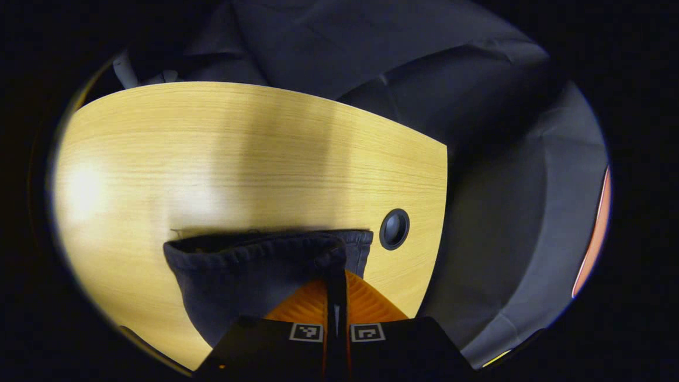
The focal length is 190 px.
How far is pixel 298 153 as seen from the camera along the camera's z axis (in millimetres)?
165

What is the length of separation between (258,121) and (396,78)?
1.319 ft

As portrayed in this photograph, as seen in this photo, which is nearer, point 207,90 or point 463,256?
point 207,90

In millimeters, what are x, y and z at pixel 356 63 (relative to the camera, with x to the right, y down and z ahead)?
(44, -382, 382)

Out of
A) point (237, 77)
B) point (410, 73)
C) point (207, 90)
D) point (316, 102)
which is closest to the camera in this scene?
point (207, 90)

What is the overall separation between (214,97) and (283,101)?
0.218 ft

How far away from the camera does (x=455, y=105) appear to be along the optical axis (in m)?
0.292

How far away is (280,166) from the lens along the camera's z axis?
15.8cm

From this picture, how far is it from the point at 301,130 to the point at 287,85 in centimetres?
51.8

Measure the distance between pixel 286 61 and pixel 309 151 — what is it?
50.6 centimetres

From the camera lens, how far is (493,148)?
23.5 centimetres

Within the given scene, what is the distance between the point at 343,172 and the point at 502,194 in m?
0.259

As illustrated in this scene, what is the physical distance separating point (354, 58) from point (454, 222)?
49.8 cm

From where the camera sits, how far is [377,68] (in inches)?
14.84

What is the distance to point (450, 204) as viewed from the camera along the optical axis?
0.324 m

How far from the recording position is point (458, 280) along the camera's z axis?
0.266 m

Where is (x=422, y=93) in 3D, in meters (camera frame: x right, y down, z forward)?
(0.188, -0.255, 0.344)

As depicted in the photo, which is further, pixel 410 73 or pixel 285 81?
pixel 285 81

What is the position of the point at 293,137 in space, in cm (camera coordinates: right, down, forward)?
(-4.2, -5.6, 16.1)

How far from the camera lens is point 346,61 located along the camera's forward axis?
1.268ft

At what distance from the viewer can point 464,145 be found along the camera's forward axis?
0.295m

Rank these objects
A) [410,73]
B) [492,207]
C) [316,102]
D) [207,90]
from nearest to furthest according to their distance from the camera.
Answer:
[207,90] → [316,102] → [492,207] → [410,73]

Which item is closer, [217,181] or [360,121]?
[217,181]
